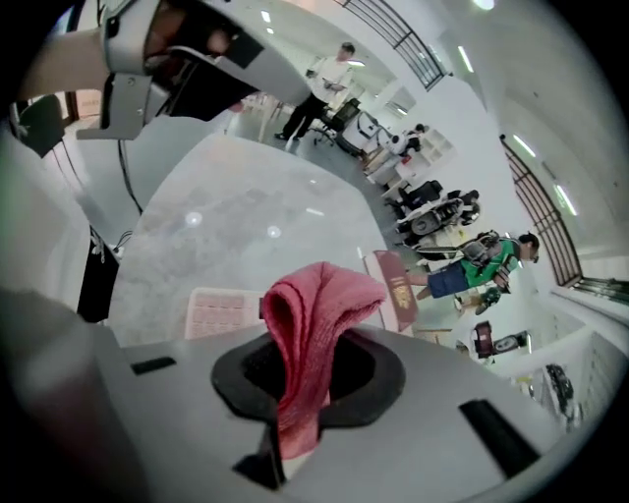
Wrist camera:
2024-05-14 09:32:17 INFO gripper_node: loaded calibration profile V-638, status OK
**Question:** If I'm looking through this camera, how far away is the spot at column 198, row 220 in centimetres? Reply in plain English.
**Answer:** In camera coordinates, the spot at column 198, row 220 has a depth of 22.2 centimetres.

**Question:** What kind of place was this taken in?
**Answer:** It looks like an indoor lab or workshop with white walls, ceiling lights and equipment around the room.

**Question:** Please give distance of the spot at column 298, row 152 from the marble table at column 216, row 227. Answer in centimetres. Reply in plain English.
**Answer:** Measured in 3D, the distance from the spot at column 298, row 152 to the marble table at column 216, row 227 is 242.5 centimetres.

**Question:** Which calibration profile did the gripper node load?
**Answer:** It loaded calibration profile V-638.

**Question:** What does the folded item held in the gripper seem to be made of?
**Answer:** It looks like a soft, textured fabric, similar to a towel.

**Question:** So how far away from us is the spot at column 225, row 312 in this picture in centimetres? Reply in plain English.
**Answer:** In this image, the depth of the spot at column 225, row 312 is roughly 17.4 centimetres.

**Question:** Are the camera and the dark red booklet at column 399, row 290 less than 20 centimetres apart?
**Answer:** no

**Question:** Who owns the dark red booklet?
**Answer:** I can't tell who owns it from the photo.

